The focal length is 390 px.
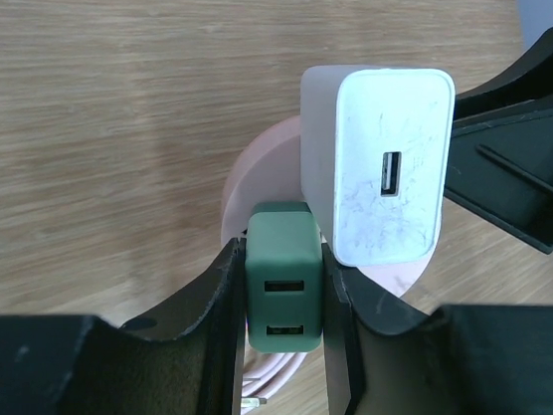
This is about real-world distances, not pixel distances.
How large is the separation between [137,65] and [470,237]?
367mm

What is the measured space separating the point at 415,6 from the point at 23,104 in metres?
0.358

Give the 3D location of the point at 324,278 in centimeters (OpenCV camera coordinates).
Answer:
(1.4, 2.1, 11.5)

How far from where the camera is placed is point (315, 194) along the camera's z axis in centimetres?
12.3

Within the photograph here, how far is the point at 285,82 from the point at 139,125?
120 millimetres

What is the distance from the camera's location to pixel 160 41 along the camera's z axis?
26.1cm

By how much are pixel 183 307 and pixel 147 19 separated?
0.234 metres

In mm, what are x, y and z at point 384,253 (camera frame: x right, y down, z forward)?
(31, 13, 110)

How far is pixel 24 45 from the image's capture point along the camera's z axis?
22.4 cm

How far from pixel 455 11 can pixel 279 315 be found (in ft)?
1.425

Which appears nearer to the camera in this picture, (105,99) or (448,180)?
(448,180)

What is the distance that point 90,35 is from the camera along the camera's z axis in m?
0.240

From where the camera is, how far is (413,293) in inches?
14.64

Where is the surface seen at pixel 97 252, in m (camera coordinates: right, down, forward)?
(-0.107, 0.027, 0.239)

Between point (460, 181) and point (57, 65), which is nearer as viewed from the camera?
point (460, 181)

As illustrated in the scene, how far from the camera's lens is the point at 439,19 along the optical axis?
405mm

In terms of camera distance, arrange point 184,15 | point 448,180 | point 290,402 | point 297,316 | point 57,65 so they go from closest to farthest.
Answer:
point 297,316
point 448,180
point 57,65
point 184,15
point 290,402

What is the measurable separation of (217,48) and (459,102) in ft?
0.566

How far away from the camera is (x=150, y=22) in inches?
10.16

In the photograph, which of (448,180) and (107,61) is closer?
(448,180)

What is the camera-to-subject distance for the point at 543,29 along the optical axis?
0.493 m

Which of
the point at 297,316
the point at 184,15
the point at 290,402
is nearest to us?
the point at 297,316

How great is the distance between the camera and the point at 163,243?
0.846 feet
